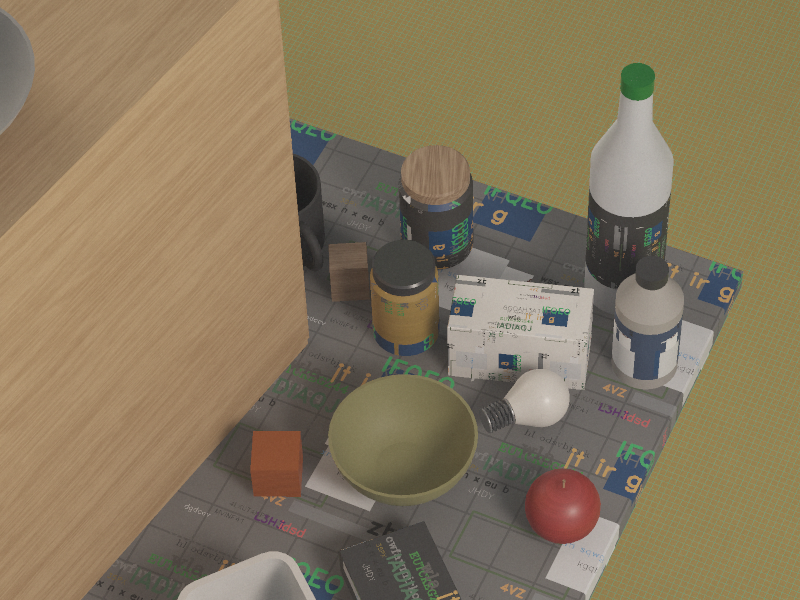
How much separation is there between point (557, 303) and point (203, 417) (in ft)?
1.14

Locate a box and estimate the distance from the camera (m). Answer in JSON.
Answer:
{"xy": [519, 330], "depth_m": 2.361}

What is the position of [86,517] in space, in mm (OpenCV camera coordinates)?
(-273, 189, 2220)

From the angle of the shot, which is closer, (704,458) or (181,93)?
(181,93)

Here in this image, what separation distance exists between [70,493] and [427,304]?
406 mm

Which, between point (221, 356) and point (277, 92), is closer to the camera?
point (277, 92)

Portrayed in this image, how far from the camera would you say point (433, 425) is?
237.4 centimetres

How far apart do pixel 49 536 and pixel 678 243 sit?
4.689 feet

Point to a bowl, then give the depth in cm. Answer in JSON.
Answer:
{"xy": [403, 439], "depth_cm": 237.8}

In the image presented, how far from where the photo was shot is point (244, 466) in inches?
93.28

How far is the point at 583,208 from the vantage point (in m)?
3.45

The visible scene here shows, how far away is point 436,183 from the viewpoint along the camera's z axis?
2423mm

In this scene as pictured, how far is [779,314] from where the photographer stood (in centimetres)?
333.0

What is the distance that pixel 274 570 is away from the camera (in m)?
2.24

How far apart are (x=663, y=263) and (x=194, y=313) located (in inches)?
17.05

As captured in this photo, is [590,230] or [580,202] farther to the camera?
[580,202]

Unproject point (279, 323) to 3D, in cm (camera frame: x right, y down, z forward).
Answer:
(-11.2, 2.2, 237.7)

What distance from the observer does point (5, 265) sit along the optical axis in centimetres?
191.0

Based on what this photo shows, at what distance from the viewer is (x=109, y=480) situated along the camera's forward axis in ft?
7.30
